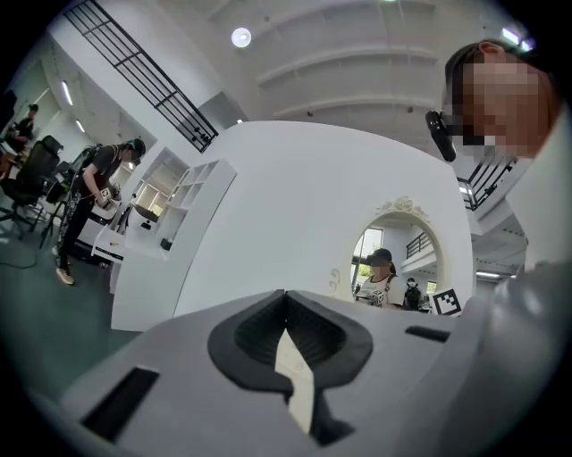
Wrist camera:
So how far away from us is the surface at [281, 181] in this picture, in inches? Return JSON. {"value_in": 42.8}
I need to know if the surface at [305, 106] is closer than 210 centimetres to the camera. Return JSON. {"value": false}
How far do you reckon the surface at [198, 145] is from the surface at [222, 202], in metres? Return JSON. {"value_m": 3.099}
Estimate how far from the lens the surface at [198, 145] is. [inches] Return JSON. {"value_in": 118.0}
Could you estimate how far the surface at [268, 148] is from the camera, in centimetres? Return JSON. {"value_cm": 145.3}
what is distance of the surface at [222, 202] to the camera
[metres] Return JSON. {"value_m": 1.323}
